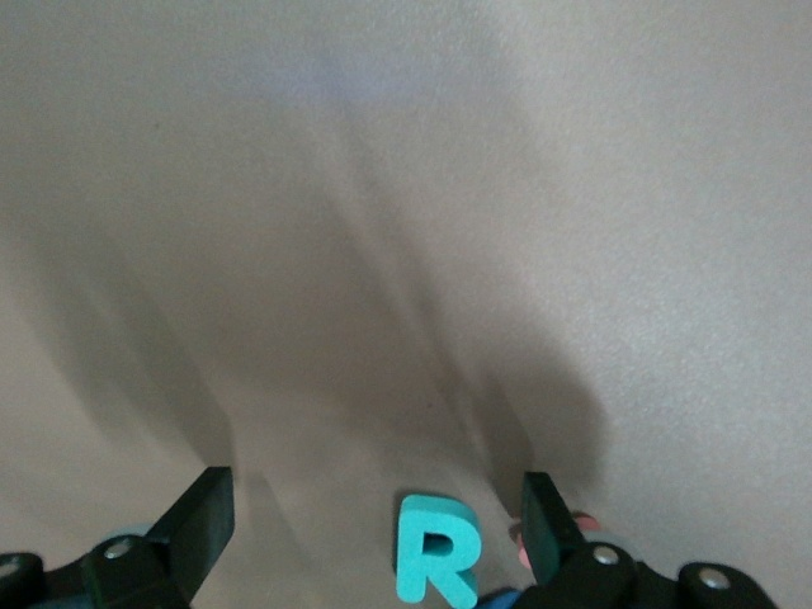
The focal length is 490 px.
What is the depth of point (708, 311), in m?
0.128
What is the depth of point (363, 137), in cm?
13.0
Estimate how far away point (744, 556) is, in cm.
14.3
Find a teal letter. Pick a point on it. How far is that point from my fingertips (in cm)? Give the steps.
Where the fingertips would meet: pixel (379, 495), depth ≈ 16.4 cm
Teal letter: pixel (438, 529), depth ≈ 14.9 cm
Ahead = object depth - fingertip depth = 14.9 - 16.4 = -1.5 cm
Right of the fingertips ≈ 1.9 cm
Down from the fingertips ≈ 0.4 cm
Total distance = √(ahead² + right² + down²) = √((-1.5)² + 1.9² + 0.4²) = 2.5 cm
